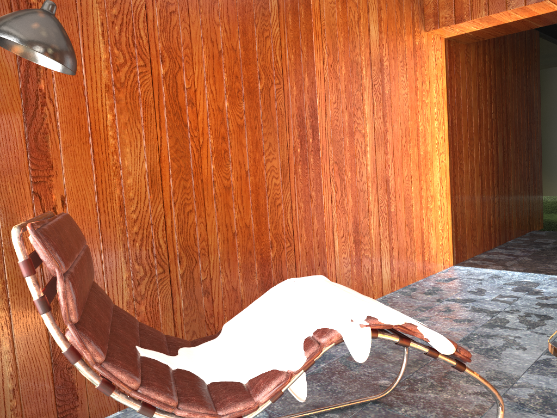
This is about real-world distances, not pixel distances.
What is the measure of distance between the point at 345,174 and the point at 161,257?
142 cm

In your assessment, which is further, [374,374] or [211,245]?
[211,245]

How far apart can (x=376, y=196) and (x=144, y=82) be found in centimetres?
185

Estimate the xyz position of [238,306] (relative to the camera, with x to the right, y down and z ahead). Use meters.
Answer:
(-0.21, 0.50, 2.48)

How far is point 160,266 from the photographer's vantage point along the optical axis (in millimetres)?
2148

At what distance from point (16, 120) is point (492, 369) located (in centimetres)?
221

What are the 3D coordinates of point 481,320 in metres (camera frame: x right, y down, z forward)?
(1.18, 0.65, 2.81)

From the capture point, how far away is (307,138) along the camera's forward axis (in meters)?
2.84

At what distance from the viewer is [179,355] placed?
1.50m

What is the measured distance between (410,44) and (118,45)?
2.44 metres

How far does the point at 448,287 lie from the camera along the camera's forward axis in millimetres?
3563

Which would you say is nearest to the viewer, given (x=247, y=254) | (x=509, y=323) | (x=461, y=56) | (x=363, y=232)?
(x=247, y=254)

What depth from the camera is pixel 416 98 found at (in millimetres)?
3745

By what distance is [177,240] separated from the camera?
2209mm

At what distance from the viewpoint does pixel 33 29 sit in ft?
4.39

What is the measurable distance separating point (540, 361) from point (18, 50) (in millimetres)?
2452

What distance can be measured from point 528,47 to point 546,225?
4.87 metres

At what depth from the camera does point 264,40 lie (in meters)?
2.58

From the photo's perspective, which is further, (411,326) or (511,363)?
(511,363)

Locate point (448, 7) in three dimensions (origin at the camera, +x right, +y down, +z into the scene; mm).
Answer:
(1296, -1533, 3679)

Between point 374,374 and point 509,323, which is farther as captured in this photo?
point 509,323

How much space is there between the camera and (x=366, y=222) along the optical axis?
328 cm

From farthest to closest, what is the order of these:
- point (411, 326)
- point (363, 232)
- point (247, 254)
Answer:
point (363, 232)
point (247, 254)
point (411, 326)
